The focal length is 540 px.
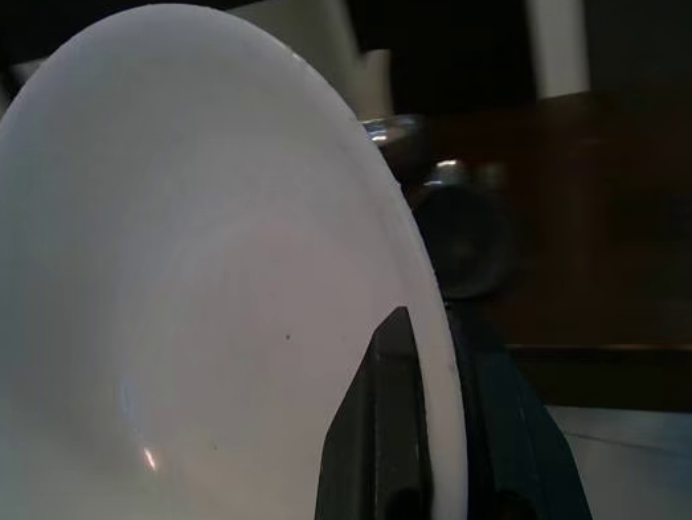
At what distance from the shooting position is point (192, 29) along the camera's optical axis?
0.305 feet

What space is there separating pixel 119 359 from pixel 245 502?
5.3cm

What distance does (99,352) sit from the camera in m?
0.151

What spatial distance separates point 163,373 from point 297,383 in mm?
45

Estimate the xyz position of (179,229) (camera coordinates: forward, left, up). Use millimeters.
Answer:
(140, 43, 8)

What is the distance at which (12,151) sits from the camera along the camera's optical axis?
0.133 meters

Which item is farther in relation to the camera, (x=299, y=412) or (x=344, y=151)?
(x=299, y=412)

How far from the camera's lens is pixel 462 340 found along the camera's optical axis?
0.263 feet

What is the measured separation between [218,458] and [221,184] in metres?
0.070

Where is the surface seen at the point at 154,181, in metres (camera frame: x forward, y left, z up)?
(0.136, 0.048, 0.020)

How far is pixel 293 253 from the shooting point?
0.121 meters

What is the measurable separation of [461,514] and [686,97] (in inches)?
38.73

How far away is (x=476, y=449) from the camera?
68 millimetres

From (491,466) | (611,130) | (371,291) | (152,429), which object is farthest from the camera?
(611,130)

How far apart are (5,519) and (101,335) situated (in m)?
0.051

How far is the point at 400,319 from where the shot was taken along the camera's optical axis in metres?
0.083

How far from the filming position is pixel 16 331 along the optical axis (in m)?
0.148

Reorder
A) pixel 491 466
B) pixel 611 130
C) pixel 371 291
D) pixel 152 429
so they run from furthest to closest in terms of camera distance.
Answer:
pixel 611 130
pixel 152 429
pixel 371 291
pixel 491 466

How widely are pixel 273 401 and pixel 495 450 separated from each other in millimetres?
72

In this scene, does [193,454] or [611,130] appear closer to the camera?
[193,454]

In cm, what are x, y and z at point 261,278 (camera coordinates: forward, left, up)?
(12.8, 2.0, -0.4)

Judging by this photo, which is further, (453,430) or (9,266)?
(9,266)

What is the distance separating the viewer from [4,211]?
0.140m
